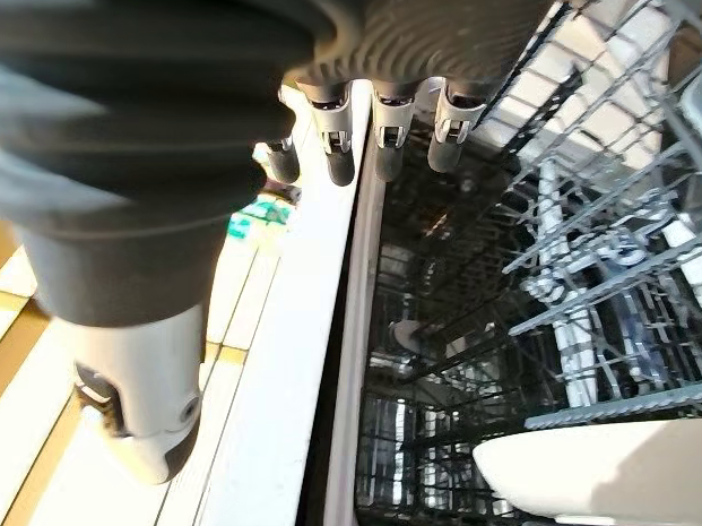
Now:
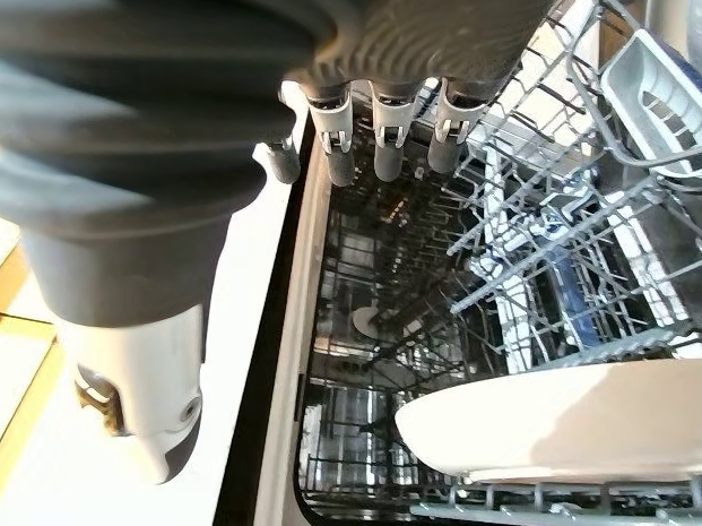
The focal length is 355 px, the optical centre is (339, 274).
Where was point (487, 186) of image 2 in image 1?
[544, 203]
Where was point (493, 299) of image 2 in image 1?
[551, 322]
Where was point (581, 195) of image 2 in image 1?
[659, 218]
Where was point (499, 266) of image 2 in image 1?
[559, 287]
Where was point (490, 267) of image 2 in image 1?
[548, 288]
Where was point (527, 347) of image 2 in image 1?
[591, 377]
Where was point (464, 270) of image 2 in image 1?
[519, 290]
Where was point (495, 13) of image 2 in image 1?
on the gripper
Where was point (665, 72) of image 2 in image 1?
out of view
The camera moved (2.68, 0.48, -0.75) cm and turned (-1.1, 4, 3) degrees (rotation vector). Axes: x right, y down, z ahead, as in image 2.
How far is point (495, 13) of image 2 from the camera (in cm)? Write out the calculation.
Same point in image 1: it moves with the camera, so can't triangulate
Depth ≈ 6.4 cm
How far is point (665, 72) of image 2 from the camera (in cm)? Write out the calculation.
Same point in image 1: out of view, so can't triangulate
Depth ≈ 32.3 cm
